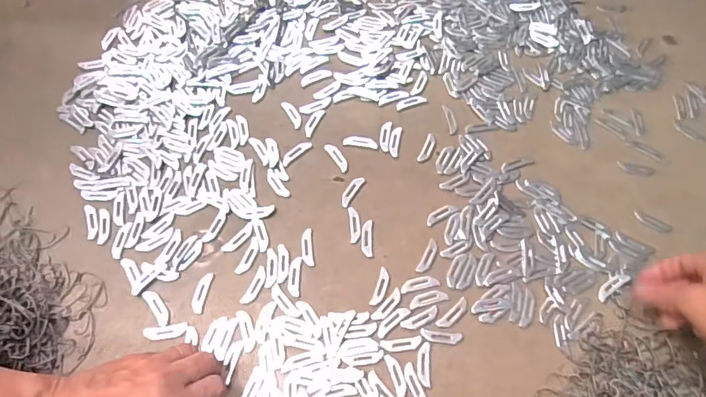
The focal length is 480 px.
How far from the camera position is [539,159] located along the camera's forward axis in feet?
1.59

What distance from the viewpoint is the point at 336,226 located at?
0.45 metres

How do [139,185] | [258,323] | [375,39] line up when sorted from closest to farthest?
[258,323] → [139,185] → [375,39]

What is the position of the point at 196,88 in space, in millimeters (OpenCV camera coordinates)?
(-166, -117, 513)

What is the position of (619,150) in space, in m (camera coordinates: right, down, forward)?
(0.271, -0.049, 0.492)

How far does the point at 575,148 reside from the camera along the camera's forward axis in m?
0.49

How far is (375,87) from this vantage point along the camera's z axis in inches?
20.43

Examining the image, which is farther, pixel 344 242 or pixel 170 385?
pixel 344 242

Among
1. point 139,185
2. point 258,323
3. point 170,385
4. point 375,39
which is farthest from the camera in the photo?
point 375,39

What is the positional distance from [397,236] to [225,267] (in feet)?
0.52

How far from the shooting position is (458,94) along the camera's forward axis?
521 millimetres

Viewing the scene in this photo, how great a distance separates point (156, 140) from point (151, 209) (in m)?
0.08

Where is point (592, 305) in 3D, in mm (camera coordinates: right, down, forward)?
(209, 94, 423)

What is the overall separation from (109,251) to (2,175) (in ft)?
0.47

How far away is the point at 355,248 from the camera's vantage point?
443 millimetres

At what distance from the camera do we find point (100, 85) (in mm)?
511

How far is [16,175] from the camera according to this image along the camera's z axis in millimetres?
468

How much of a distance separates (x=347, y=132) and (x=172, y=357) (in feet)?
0.87

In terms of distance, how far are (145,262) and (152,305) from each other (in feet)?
0.13

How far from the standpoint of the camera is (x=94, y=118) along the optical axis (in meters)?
0.49

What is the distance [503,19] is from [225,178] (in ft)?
1.20

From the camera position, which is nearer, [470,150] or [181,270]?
[181,270]
